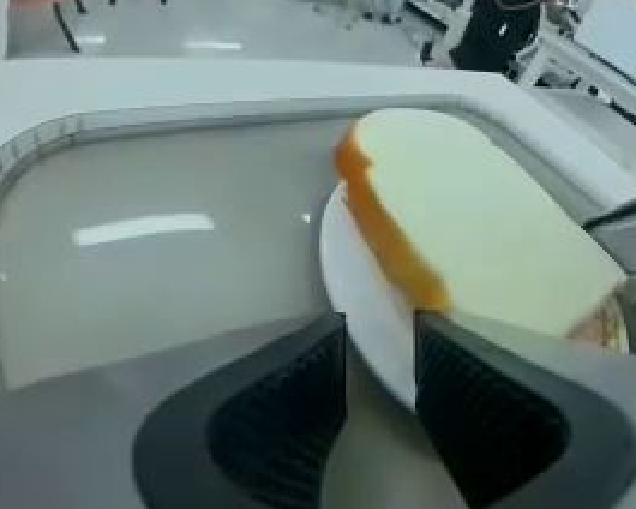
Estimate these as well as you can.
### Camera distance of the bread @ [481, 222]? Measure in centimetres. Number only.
14

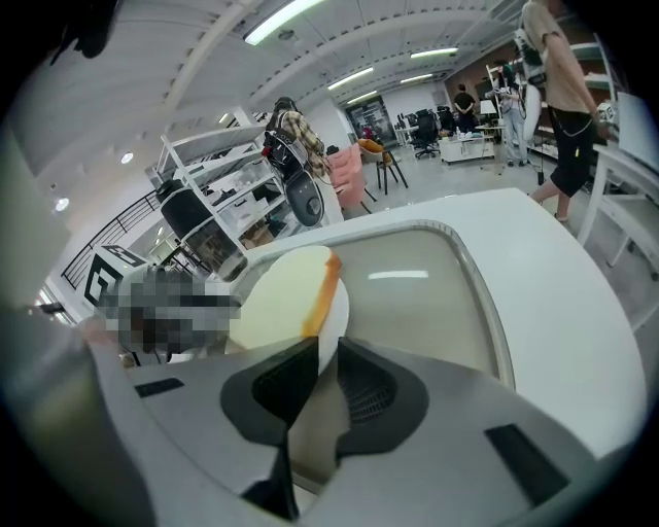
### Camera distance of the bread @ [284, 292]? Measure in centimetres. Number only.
14

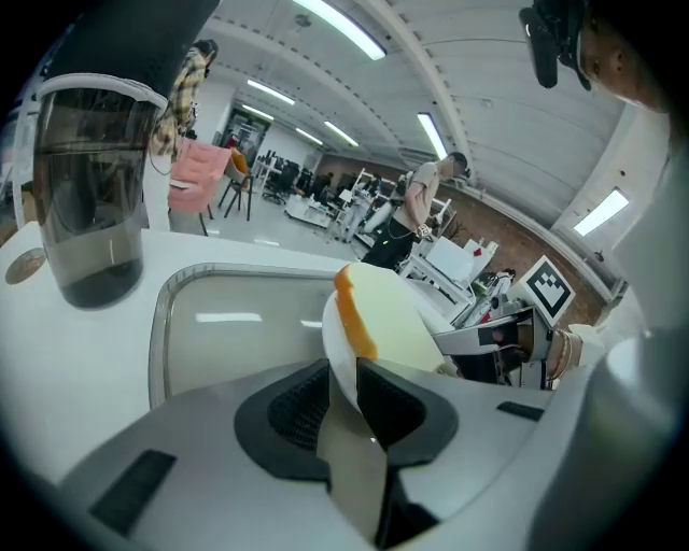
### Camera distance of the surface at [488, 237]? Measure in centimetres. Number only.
269

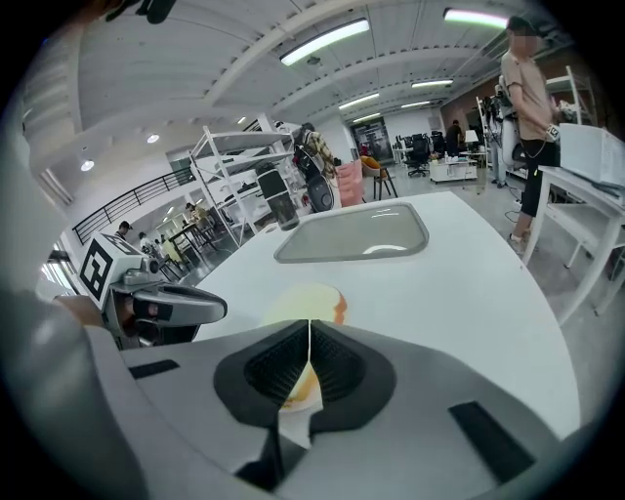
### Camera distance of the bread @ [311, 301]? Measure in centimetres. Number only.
19

